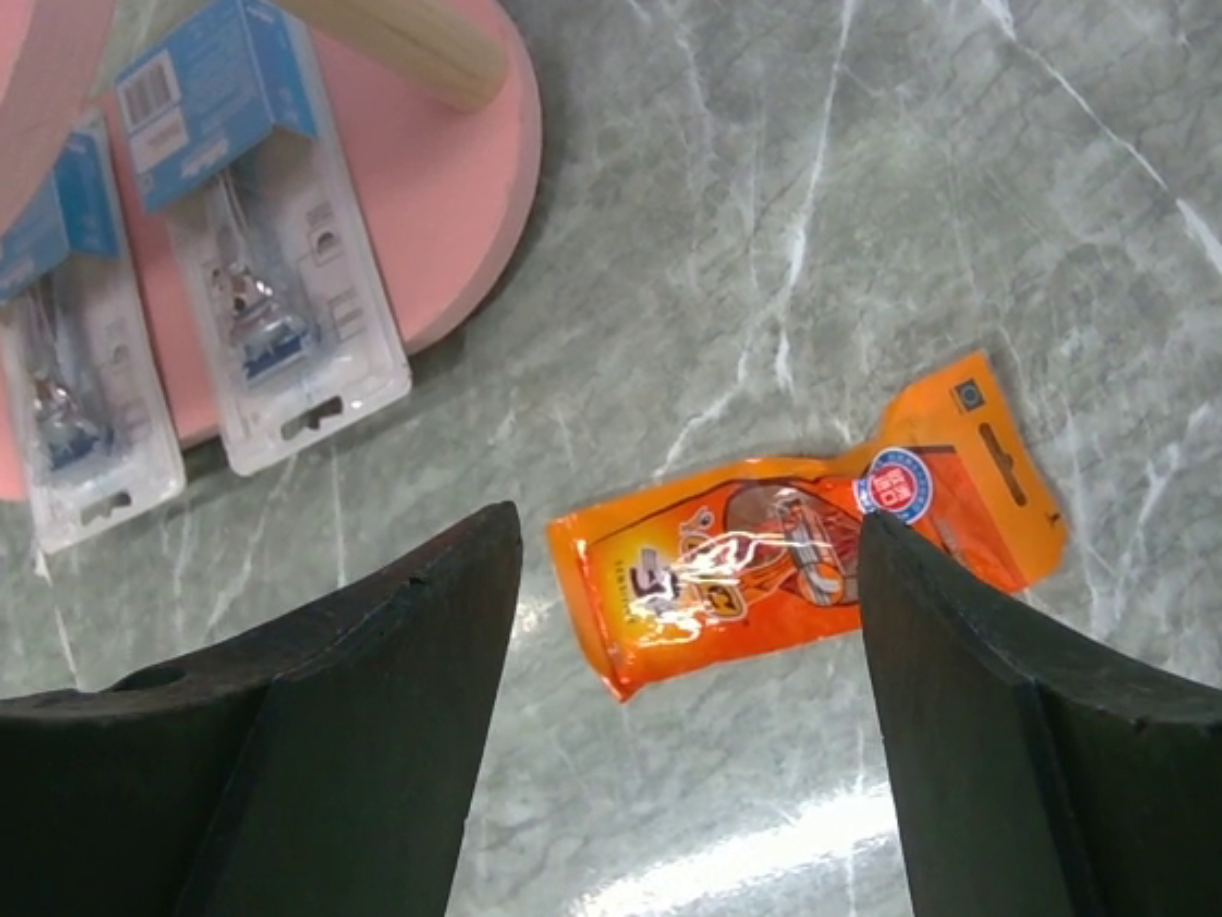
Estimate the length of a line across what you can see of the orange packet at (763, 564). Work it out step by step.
Actual span ≈ 17.4 cm
Endpoints: (578, 637), (1030, 459)
Apparent span = √((1030 - 578)² + (637 - 459)²) = 486 px
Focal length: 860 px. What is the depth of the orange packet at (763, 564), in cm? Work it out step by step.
Depth = focal length × actual span / apparent span = 860 × 17.4 / 486 = 30.8 cm
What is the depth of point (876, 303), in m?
0.304
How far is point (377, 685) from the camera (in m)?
0.090
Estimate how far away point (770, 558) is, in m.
0.293
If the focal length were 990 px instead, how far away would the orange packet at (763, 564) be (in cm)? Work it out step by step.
Depth = focal length × actual span / apparent span = 990 × 17.4 / 486 = 35.4 cm
